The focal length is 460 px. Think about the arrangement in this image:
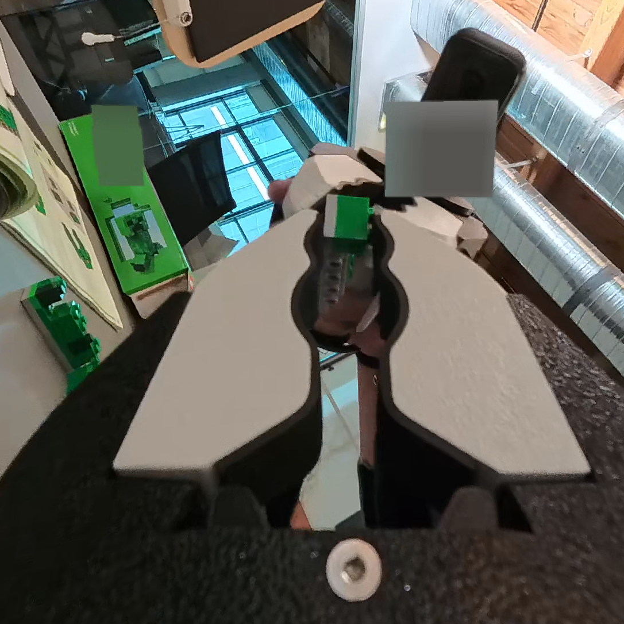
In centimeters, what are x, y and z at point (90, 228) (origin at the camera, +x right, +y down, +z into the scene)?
(-23.9, -9.9, 52.4)

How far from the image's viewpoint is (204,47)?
47.0 cm

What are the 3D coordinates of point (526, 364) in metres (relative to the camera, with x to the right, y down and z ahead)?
(0.037, 0.008, 0.079)

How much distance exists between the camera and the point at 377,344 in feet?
0.866

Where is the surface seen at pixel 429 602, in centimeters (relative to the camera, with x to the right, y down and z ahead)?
(1.3, 2.9, 5.1)

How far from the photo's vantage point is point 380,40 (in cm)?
307.1

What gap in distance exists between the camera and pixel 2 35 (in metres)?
0.466

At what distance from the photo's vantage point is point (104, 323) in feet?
1.326

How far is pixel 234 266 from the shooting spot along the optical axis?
4.11 inches

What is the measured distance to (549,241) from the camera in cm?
271.9

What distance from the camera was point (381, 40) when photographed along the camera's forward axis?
307.8 centimetres

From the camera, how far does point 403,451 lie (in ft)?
0.246
